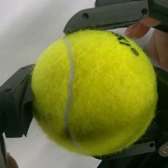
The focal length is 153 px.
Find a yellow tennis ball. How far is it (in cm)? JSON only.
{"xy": [91, 91], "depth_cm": 6.3}
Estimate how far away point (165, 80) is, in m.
0.080
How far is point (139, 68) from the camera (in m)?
0.068
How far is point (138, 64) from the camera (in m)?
0.069
